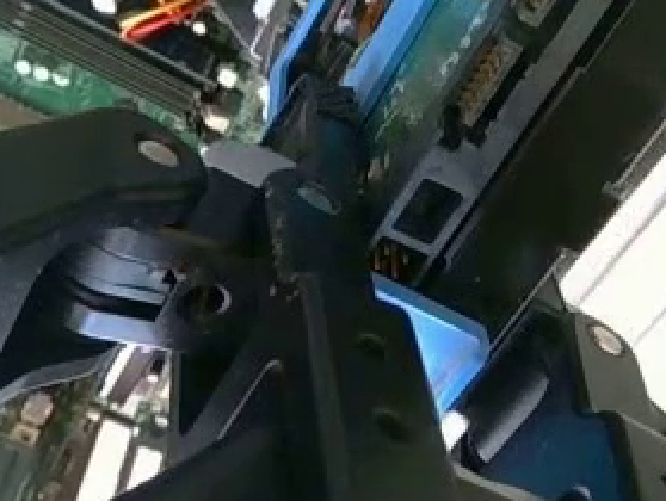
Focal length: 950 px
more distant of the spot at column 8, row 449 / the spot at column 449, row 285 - The spot at column 8, row 449.
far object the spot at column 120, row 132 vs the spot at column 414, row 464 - The spot at column 120, row 132.
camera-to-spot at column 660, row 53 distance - 10.5 centimetres.
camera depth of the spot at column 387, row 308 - 9.7 centimetres.
